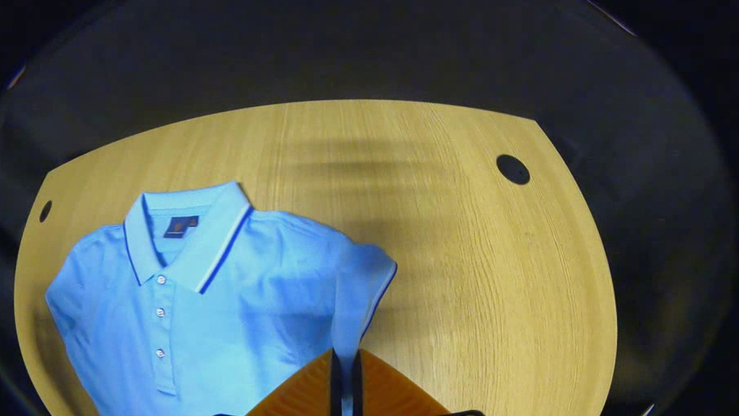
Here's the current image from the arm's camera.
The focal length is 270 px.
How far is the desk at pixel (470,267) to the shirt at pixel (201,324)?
approximately 269 mm

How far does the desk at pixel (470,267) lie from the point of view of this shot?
approximately 244 mm

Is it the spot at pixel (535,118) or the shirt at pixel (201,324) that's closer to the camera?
the shirt at pixel (201,324)

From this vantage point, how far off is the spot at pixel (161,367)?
approximately 143 mm

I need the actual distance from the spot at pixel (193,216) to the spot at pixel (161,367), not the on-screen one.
approximately 190 mm

